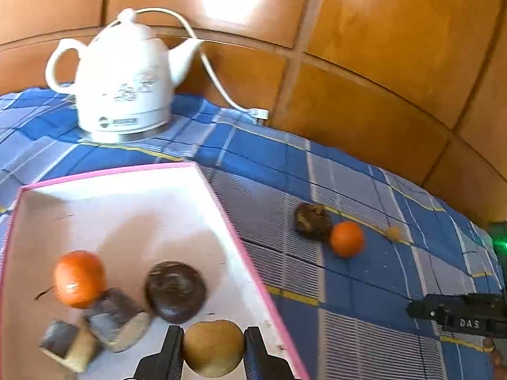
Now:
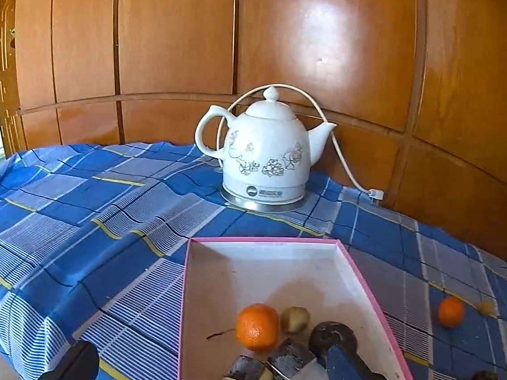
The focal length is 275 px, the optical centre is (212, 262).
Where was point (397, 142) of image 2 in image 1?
[285, 58]
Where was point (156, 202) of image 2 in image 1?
[7, 154]
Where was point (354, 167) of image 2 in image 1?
[230, 86]
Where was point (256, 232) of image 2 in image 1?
[103, 165]
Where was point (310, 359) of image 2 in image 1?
[133, 314]
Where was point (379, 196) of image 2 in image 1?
[263, 115]
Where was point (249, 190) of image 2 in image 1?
[100, 122]
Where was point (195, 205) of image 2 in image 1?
[46, 148]
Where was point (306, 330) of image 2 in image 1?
[148, 274]
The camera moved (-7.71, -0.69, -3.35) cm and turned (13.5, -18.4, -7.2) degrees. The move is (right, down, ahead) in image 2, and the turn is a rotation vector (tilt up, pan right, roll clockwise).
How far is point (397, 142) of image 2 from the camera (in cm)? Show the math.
Match in image 1: (285, 58)
Lens distortion: too large to triangulate
Depth by eye ≈ 42.0 cm
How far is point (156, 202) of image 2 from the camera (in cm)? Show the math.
Match in image 1: (7, 154)
Lens distortion: too large to triangulate
Depth by eye ≈ 43.8 cm
